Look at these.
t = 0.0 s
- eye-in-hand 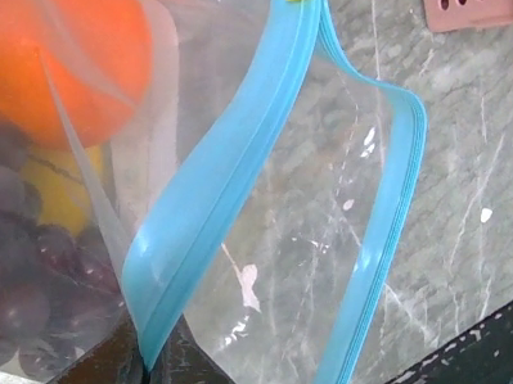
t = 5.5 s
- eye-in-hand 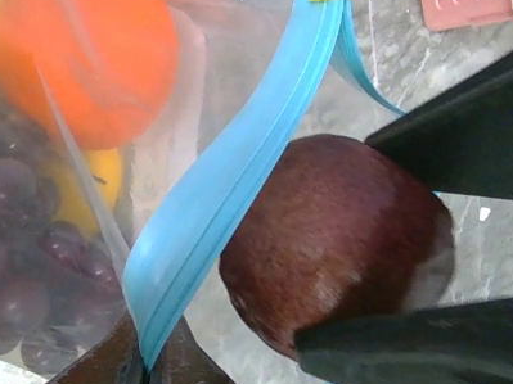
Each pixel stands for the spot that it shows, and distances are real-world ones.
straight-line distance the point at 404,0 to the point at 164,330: 32.3 cm
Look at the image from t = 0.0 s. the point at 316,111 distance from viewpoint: 35.3 cm
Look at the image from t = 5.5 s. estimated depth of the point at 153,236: 9.7 cm
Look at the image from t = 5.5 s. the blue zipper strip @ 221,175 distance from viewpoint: 10.3 cm
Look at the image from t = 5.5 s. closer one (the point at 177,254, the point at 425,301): the point at 177,254
